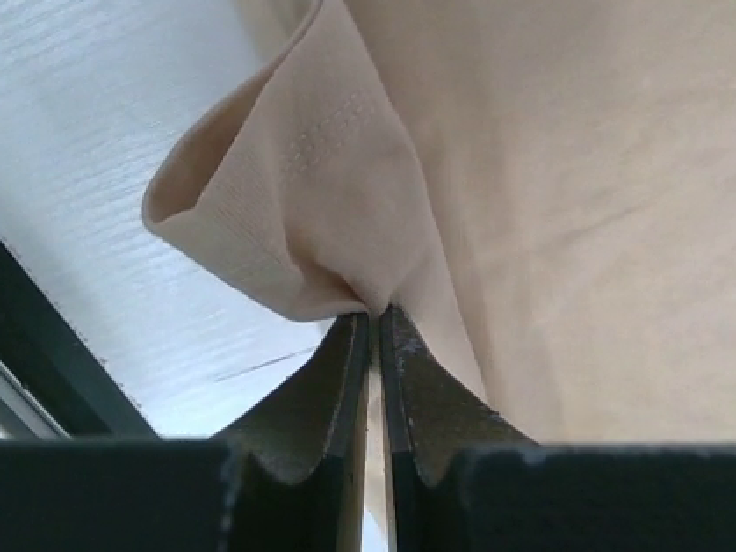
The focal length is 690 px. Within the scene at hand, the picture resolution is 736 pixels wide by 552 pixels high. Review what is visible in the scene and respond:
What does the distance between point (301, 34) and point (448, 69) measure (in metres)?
0.043

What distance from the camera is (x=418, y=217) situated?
0.156 m

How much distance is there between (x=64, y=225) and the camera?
0.569ft

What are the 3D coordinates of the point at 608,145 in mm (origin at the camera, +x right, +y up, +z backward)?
(66, 35, -181)

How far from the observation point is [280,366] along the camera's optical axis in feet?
0.682

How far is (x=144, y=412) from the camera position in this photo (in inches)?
8.32

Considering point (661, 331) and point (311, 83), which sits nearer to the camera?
point (311, 83)

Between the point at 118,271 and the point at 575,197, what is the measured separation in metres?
0.129

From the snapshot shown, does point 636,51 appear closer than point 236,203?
No

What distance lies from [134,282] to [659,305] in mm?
161

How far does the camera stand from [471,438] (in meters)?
0.077

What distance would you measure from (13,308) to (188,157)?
97mm

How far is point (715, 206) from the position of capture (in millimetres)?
195

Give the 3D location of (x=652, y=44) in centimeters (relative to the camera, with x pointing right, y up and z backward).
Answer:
(7.2, 5.9, -16.6)

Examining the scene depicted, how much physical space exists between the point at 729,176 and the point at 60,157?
0.182 meters

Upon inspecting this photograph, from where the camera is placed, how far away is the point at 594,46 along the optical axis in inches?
6.48

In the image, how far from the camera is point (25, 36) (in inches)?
5.78

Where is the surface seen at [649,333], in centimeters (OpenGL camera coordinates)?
(9.3, -1.9, -22.0)

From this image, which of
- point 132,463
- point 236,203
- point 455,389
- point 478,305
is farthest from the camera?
point 478,305

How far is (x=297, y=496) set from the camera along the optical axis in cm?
3.8

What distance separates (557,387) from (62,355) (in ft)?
0.526

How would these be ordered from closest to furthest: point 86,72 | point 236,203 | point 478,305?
point 236,203
point 86,72
point 478,305

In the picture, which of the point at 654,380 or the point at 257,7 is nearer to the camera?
the point at 257,7
